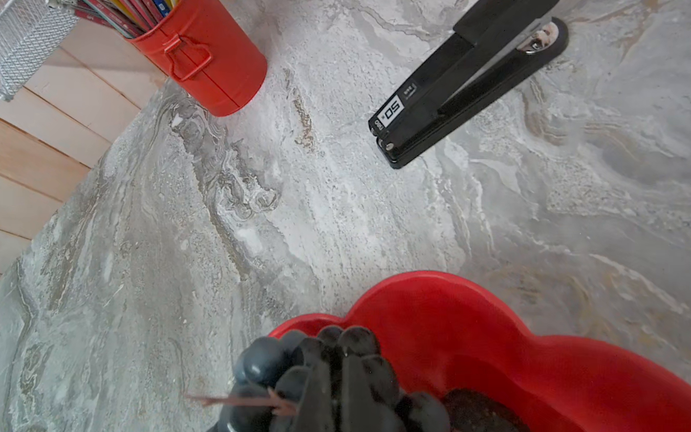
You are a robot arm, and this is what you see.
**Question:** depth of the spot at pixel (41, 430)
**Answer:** About 13.0in

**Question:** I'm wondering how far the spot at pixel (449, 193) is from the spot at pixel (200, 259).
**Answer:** About 8.9in

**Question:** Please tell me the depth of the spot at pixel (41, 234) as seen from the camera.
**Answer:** About 18.8in

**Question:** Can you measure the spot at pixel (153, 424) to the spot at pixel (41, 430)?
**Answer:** About 5.7in

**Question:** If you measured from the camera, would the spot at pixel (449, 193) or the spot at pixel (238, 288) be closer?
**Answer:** The spot at pixel (449, 193)

